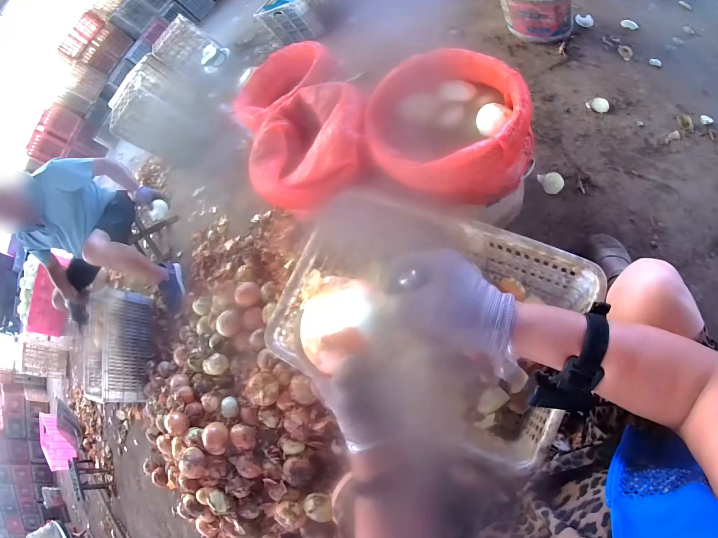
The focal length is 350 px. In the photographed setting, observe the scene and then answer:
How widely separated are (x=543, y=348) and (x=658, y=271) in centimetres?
17.5

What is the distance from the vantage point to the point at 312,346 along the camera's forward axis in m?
0.308

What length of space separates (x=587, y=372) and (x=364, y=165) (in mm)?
502

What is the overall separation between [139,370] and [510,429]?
4.890ft

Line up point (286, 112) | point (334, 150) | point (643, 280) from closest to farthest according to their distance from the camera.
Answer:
point (643, 280) → point (334, 150) → point (286, 112)

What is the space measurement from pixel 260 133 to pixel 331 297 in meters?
0.606

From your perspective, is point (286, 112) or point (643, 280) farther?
point (286, 112)

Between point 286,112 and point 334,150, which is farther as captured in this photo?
point 286,112

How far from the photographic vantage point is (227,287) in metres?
1.027

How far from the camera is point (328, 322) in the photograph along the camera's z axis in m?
0.305

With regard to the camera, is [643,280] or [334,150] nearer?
[643,280]

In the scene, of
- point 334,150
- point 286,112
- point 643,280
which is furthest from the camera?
point 286,112

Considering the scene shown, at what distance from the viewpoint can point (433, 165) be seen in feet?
1.814

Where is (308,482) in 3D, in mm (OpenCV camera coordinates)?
(-155, 572, 804)

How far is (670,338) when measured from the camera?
0.195 m

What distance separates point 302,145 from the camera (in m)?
0.721

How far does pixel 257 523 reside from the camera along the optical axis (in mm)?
808

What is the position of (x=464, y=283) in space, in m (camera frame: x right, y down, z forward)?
(0.085, 0.011, 0.271)

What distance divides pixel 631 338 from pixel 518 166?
0.462m

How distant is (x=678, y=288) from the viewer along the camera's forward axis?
0.774ft

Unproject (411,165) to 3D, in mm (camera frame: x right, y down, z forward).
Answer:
(85, -177, 565)

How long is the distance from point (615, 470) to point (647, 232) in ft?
2.423

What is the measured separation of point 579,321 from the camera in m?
0.241
